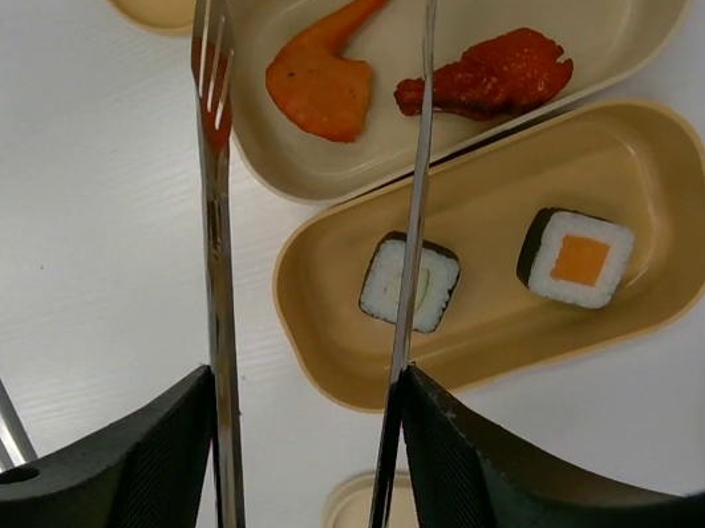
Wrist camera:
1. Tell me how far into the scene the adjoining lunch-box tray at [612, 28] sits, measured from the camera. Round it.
23 cm
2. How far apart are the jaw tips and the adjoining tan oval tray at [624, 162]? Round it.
19 cm
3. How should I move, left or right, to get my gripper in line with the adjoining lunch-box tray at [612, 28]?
Right
